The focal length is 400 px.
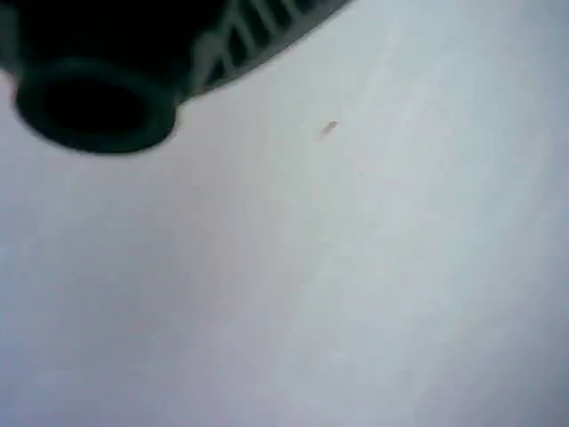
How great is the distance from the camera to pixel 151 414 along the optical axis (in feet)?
0.87

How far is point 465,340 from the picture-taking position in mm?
243

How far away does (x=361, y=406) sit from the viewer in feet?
0.80

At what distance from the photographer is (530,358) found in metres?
0.23

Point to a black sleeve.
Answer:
[90, 111]

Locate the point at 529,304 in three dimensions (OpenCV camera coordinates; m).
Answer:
(0.140, 0.054, 0.240)

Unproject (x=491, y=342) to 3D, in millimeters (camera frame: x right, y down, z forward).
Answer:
(117, 76, 240)

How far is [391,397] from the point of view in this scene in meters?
0.24

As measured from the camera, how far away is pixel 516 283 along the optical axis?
0.24m

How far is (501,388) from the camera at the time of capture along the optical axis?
23.3 centimetres

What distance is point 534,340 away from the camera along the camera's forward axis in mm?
236
